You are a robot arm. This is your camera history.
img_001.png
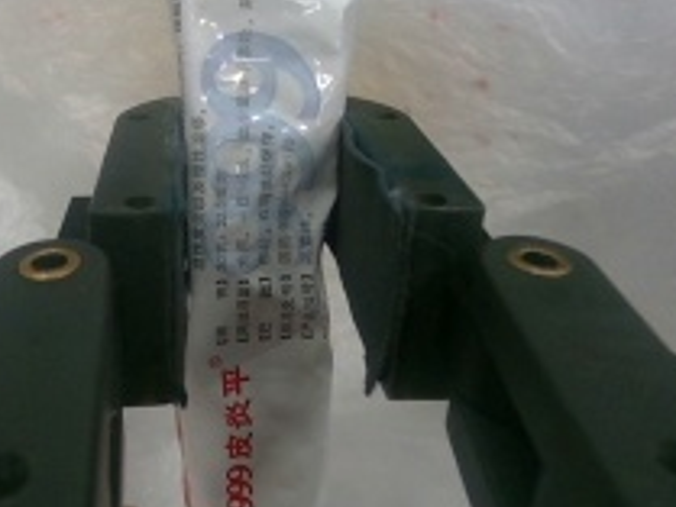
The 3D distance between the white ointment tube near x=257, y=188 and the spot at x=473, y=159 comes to 146 mm.
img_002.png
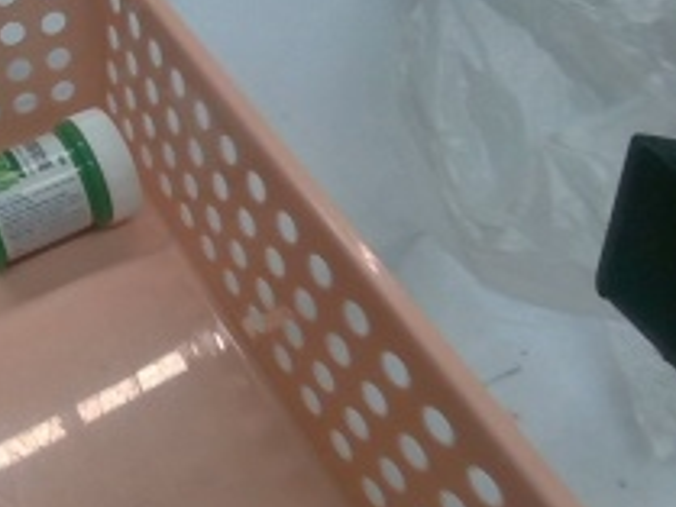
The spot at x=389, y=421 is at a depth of 178 mm.
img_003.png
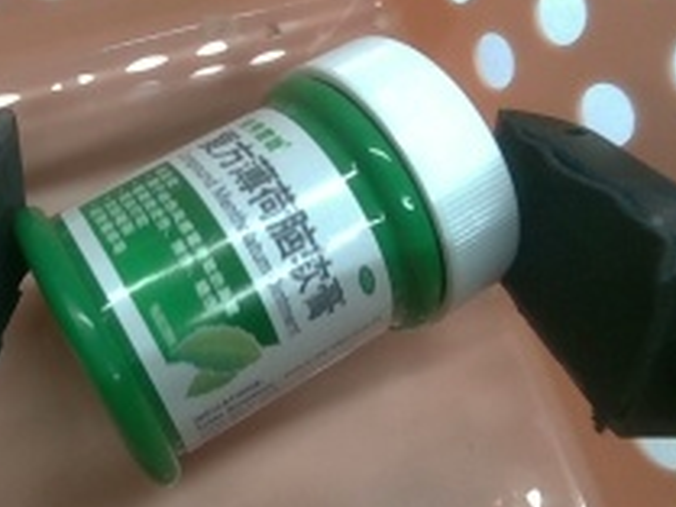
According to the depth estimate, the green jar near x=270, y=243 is 74 mm from the camera.
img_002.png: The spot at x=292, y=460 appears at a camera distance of 218 mm.
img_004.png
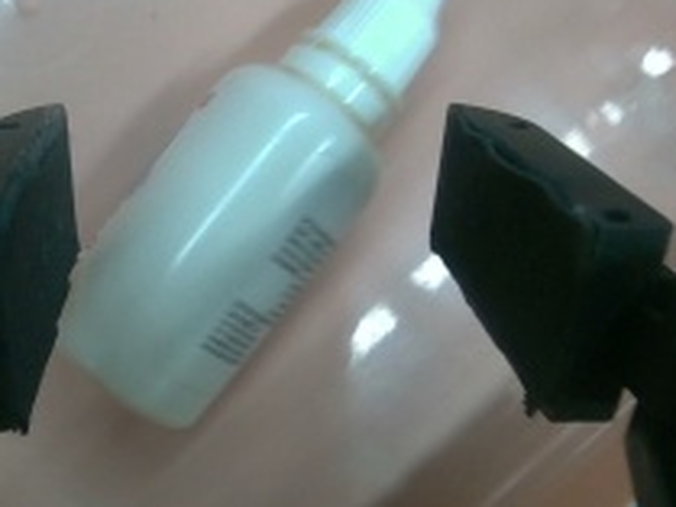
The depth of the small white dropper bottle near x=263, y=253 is 113 mm.
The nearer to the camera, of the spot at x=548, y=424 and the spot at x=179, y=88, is the spot at x=179, y=88.
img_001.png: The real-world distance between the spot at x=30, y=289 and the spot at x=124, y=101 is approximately 152 mm.
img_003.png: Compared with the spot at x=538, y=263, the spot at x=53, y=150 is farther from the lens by 23 mm.
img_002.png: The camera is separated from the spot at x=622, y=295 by 91 mm.
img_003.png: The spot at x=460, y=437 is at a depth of 124 mm.
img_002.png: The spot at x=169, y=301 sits 238 mm from the camera.
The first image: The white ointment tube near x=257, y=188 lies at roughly 92 mm from the camera.
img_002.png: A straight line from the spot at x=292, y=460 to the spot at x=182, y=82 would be 119 mm long.
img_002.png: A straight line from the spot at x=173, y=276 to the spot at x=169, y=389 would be 42 mm long.
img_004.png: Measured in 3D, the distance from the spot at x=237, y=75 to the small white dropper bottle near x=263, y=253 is 30 mm.
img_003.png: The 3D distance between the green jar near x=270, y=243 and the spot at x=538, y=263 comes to 32 mm.
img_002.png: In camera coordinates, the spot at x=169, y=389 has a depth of 221 mm.
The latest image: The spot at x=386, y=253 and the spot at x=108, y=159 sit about 55 mm from each other.
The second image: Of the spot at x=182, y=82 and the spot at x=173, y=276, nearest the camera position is the spot at x=182, y=82.
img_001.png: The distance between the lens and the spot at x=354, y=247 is 94 mm.
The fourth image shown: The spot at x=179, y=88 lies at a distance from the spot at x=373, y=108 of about 36 mm.
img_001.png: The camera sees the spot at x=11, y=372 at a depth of 59 mm.
